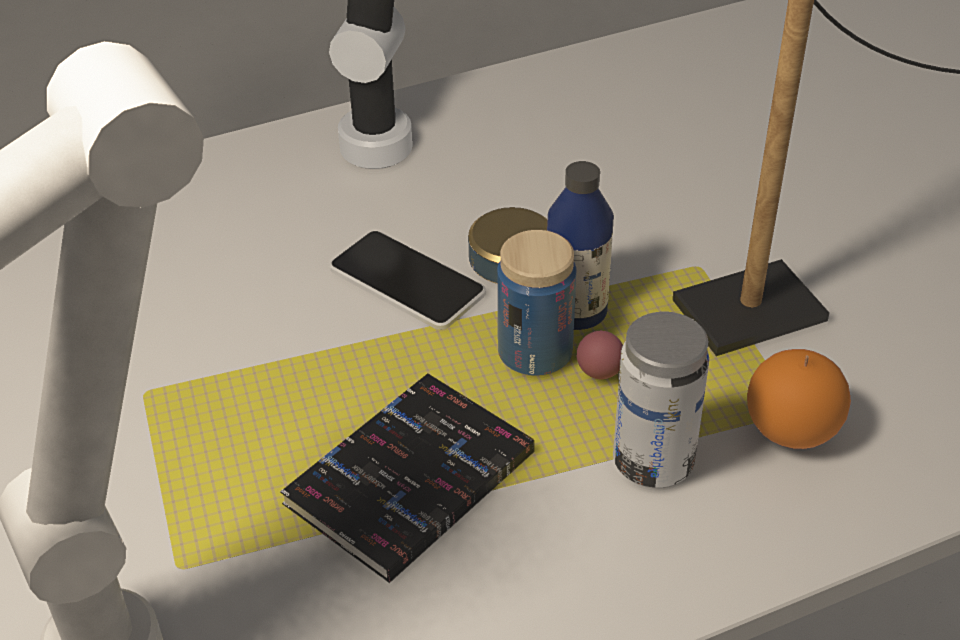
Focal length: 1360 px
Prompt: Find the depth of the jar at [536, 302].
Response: 1140mm

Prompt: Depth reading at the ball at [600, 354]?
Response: 1173mm

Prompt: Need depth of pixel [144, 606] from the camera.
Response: 990mm

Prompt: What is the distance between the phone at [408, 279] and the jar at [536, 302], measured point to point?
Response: 193mm

